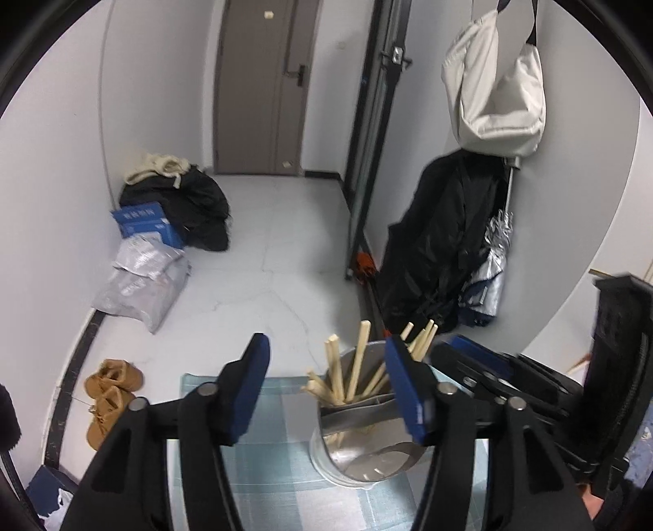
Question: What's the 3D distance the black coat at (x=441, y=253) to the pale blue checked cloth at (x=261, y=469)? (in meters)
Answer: ~0.436m

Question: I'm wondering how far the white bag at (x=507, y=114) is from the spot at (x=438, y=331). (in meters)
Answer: ~0.472m

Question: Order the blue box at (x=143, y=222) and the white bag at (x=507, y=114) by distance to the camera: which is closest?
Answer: the white bag

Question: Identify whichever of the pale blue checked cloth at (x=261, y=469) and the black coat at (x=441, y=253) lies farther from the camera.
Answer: the black coat

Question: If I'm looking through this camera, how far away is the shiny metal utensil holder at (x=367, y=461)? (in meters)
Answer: ~0.184m

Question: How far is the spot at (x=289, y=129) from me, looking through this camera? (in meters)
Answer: ~1.962m

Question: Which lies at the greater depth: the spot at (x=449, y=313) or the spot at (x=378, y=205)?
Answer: the spot at (x=378, y=205)

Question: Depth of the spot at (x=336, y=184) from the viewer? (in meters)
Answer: ~2.185m

